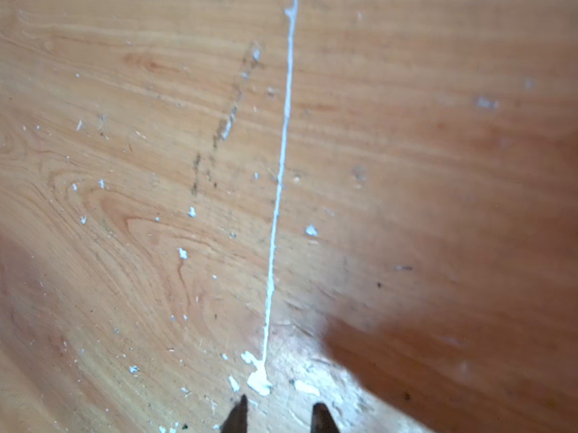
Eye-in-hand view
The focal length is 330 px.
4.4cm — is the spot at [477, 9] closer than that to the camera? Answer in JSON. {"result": false}
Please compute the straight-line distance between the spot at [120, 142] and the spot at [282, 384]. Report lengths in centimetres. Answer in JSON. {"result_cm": 12.6}
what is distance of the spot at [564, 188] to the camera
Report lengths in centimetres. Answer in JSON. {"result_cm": 7.6}
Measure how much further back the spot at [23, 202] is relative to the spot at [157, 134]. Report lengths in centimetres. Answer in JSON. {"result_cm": 7.2}
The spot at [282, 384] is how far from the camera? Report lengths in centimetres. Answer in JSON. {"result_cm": 11.9}
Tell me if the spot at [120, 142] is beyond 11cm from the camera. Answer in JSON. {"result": true}
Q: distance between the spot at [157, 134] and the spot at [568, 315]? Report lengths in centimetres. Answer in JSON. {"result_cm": 14.8}
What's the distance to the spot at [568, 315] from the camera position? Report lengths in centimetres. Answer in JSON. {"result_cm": 7.7}
